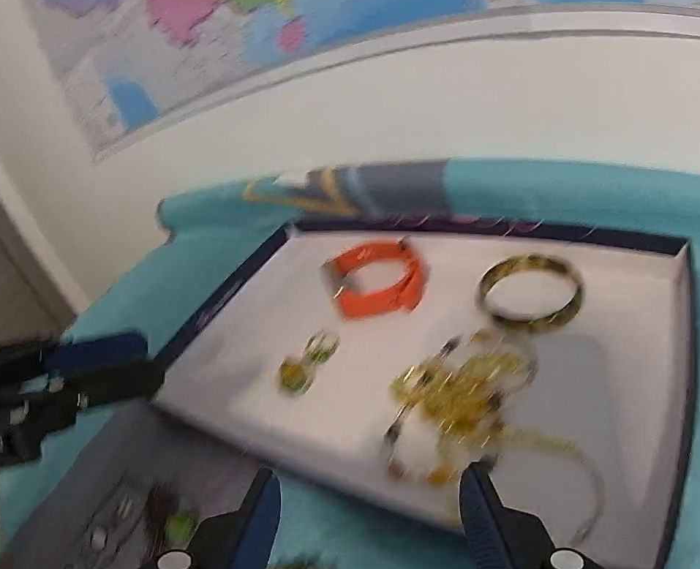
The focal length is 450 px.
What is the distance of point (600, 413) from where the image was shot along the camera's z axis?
0.553 ft

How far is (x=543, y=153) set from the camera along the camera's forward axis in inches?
11.57

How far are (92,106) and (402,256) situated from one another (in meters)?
0.59

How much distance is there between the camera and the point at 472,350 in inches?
8.76

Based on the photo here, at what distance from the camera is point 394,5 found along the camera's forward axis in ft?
0.93

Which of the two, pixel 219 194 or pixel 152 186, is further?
pixel 152 186

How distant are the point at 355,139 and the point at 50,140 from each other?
75.3 cm

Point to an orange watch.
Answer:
(379, 287)

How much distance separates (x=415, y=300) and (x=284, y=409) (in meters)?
0.10

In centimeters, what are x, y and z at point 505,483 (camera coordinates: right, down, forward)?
(6.3, 7.9, 16.1)

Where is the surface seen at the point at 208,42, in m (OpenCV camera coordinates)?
(-0.144, -0.253, 0.397)

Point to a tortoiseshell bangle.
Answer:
[531, 294]

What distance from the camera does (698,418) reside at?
0.15 meters

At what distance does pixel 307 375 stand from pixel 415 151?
210 millimetres

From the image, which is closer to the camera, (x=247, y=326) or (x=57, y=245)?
(x=247, y=326)

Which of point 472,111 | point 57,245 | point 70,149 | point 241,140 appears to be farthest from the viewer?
point 57,245

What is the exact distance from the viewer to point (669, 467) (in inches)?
5.13

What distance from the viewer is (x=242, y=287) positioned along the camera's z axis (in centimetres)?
33.6

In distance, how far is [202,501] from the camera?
0.679ft
